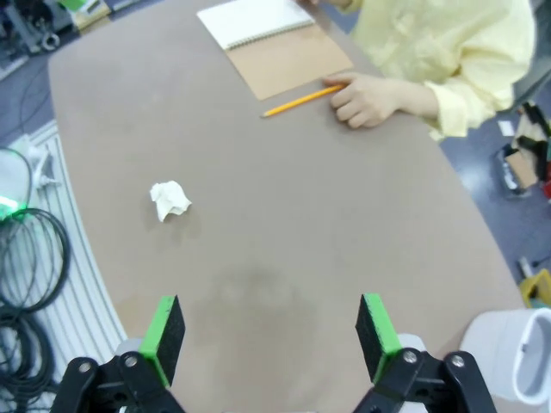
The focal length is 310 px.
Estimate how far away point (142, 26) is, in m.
0.54
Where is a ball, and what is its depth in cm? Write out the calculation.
Location: (170, 200)
Endpoints: (164, 183), (176, 214)
Size in pixels = √((176 − 164)² + (214 − 183)²) = 33 px
Real size ≈ 4.7 cm
Depth = focal length × real size / size in pixels = 310 × 4.7 / 33 = 44.2 cm
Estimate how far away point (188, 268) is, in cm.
41.5
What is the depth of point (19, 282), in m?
0.50
